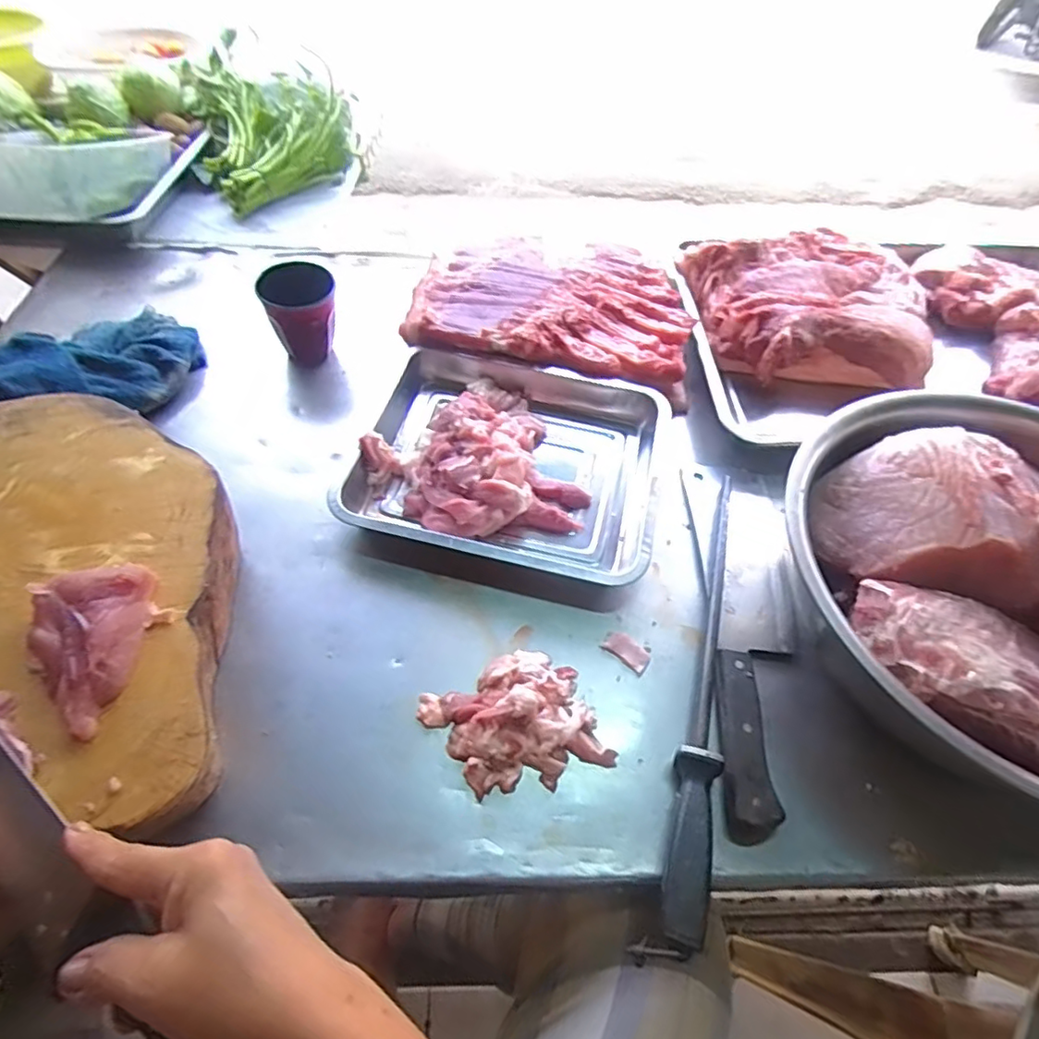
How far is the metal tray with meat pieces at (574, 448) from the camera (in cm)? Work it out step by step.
Endpoints: (331, 490), (650, 559)
Actual size ≈ 33.6 cm
Size in pixels = sqrt((650 - 331)^2 + (559 - 490)^2) = 326 px
Focal length ≈ 600 px
Depth = focal length * actual size / size in pixels = 600 * 33.6 / 326 = 61.8 cm
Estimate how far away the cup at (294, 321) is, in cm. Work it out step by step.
Endpoints: (300, 260), (300, 367)
Actual size ≈ 12.3 cm
Size in pixels = 367 - 260 = 107 px
Depth = focal length * actual size / size in pixels = 600 * 12.3 / 107 = 69.0 cm
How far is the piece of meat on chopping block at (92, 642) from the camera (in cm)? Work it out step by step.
Endpoints: (90, 568), (90, 740)
Actual size ≈ 11.2 cm
Size in pixels = 740 - 568 = 172 px
Depth = focal length * actual size / size in pixels = 600 * 11.2 / 172 = 39.1 cm
